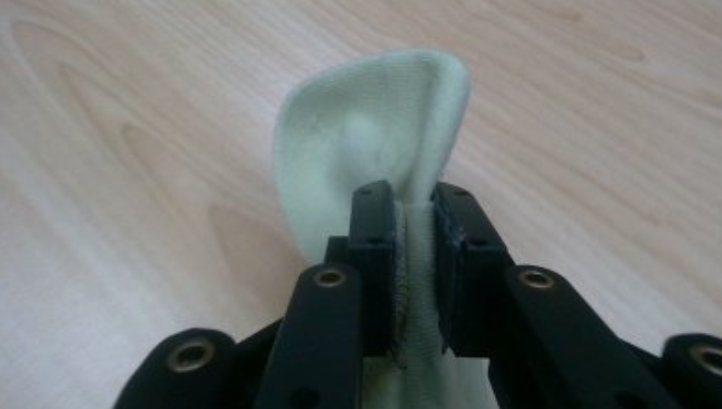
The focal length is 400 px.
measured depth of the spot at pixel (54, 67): 190 mm.
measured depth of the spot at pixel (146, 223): 161 mm.
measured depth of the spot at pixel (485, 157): 186 mm.
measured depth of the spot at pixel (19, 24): 199 mm.
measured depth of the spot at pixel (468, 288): 71 mm.
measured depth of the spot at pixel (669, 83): 215 mm.
